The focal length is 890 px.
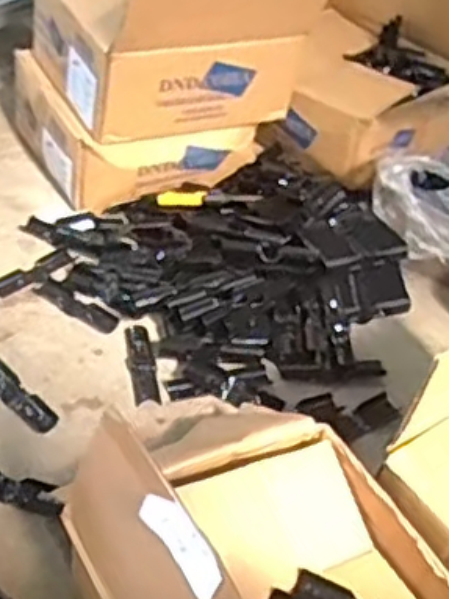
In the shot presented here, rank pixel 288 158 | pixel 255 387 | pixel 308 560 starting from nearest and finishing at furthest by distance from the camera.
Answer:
1. pixel 308 560
2. pixel 255 387
3. pixel 288 158

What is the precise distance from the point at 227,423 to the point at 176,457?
0.280 ft

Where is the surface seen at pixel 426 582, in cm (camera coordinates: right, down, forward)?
(18.1, 25.4, 80.0)

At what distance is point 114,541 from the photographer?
27.74 inches

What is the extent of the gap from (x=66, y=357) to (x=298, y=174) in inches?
20.11

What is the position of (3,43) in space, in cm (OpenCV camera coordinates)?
(-40.2, -46.5, 163.6)

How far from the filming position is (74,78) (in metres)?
1.262

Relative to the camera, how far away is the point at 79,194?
51.56 inches

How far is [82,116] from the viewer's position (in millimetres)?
1256

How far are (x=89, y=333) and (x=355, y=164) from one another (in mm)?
517

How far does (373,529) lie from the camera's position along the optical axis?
855mm

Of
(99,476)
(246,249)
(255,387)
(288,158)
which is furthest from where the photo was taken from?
(288,158)

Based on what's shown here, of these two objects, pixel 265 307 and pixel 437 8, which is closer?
pixel 265 307

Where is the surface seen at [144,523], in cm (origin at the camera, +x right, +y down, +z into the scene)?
(-6.0, 17.0, 66.5)

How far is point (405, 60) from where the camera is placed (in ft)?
4.902

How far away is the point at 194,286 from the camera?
115.7 cm

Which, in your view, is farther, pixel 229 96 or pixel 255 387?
pixel 229 96

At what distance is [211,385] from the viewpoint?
1082 mm

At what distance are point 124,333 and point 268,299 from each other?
0.189 metres

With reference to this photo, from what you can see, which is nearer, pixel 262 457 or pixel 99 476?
pixel 99 476

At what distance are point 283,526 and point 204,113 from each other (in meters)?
0.658

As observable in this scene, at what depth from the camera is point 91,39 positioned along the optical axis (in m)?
1.191

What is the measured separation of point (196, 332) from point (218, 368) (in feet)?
0.179
